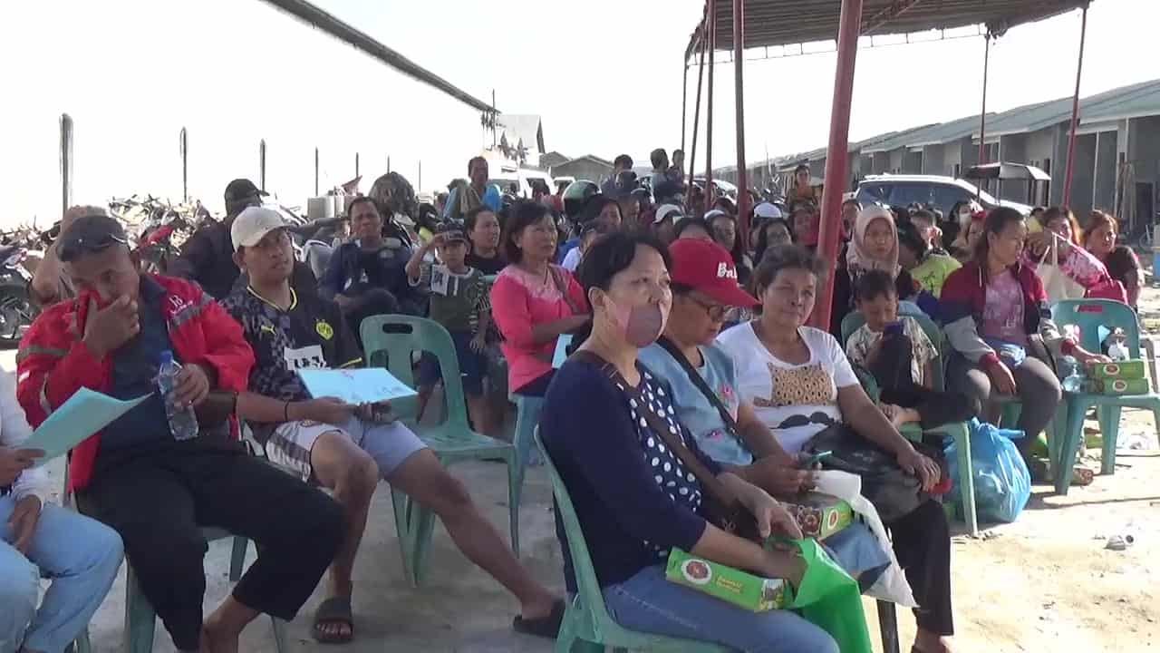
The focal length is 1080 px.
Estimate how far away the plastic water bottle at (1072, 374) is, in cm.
527.1
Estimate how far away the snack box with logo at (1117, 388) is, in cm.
519.1
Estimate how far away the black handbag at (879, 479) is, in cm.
297.7
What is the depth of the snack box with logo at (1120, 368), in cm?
518.4
